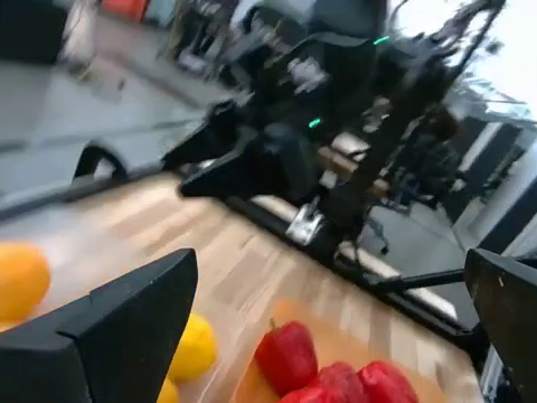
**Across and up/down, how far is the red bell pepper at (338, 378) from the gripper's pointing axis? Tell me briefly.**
Move the gripper 28 millimeters right and 251 millimeters down.

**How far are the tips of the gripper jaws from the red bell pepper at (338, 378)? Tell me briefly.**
It measures 324 millimeters.

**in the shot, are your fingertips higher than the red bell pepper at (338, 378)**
Yes.

